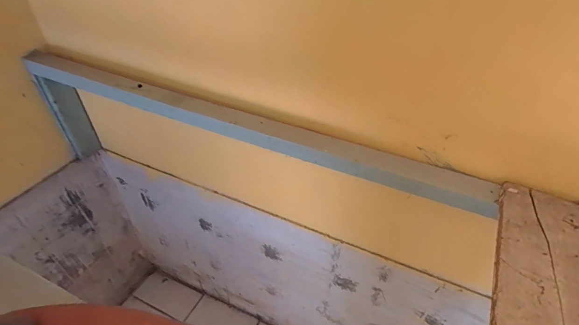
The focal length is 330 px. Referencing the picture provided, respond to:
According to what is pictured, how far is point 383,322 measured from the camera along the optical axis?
1.018 meters

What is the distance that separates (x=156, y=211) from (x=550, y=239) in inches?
45.96

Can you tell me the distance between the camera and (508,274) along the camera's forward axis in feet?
1.390

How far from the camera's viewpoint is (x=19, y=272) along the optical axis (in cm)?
46.7

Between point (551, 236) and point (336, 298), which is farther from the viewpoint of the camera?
point (336, 298)

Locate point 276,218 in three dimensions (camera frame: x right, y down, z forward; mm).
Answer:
(-35, 159, 942)

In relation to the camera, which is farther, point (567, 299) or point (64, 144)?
point (64, 144)

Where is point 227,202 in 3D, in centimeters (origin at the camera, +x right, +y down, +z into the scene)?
(-17.8, 12.1, 100.0)

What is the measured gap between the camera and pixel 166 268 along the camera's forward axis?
1508 mm

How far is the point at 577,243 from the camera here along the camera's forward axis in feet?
1.508

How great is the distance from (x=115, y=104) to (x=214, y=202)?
385mm

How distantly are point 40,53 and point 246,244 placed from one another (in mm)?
740

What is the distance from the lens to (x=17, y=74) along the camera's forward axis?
30.66 inches

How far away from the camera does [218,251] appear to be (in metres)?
1.239

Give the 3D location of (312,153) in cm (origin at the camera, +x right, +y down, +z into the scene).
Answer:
(4.7, -1.8, 65.0)

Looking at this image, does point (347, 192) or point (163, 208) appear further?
point (163, 208)

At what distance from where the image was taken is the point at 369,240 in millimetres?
840

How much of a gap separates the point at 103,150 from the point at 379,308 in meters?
0.972

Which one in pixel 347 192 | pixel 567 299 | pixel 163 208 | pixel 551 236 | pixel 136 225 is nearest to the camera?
pixel 567 299

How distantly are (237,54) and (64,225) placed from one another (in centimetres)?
93.3

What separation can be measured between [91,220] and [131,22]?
0.900 m

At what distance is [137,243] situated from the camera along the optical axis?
1401 mm

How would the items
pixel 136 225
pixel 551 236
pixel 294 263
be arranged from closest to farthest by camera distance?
pixel 551 236 < pixel 294 263 < pixel 136 225
